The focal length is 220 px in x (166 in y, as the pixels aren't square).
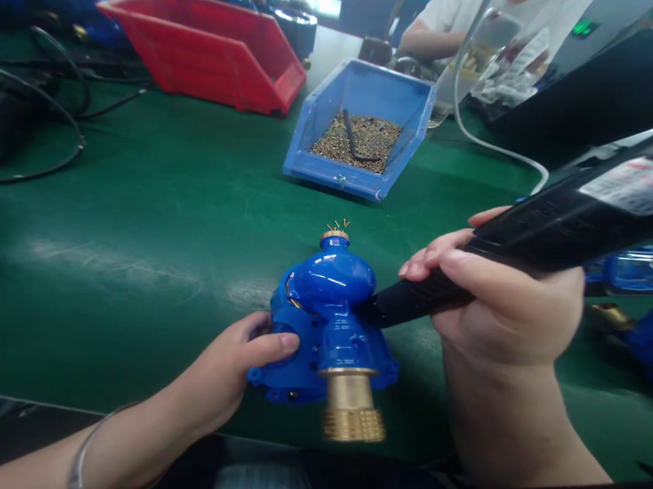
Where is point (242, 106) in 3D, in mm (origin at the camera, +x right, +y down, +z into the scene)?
(-156, -338, 395)

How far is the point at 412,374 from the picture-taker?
8.64 inches

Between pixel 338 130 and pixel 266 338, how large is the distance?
0.444m

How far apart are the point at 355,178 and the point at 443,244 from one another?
225 millimetres

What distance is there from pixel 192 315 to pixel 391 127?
20.09 inches

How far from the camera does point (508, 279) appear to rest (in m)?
0.089

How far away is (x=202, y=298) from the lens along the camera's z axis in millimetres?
242

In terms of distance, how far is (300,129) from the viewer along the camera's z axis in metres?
0.282

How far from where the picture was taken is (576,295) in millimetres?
101

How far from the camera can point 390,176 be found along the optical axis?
30.4 cm

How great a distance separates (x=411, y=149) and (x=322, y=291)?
0.870 feet

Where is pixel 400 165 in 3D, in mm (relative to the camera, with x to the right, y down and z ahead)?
(101, -144, 297)

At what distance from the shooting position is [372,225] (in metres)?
0.339

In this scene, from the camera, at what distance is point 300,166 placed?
308 millimetres

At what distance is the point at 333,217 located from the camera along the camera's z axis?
0.331 metres

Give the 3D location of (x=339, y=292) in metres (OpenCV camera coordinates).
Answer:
(0.011, 0.053, 0.179)
